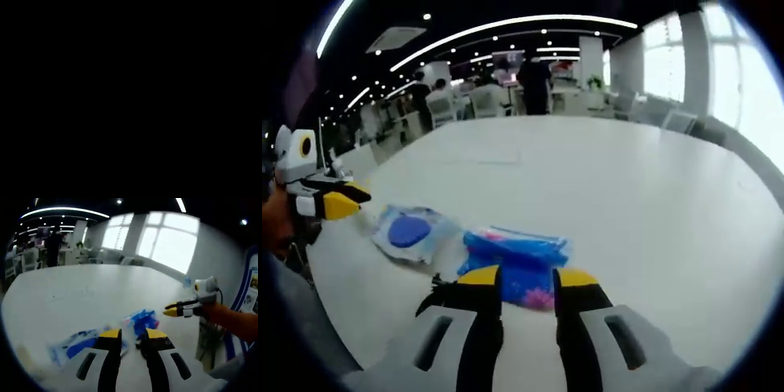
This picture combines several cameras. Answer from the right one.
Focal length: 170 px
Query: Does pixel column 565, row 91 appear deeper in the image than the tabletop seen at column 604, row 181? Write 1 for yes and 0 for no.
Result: 1
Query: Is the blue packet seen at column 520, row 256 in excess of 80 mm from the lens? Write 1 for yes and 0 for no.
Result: 1
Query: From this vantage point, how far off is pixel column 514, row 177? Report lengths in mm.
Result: around 397 mm
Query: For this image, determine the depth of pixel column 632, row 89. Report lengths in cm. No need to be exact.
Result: around 337 cm
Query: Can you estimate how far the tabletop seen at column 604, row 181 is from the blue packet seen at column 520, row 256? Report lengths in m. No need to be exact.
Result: around 0.27 m
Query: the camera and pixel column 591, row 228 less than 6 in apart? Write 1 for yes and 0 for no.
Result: 0
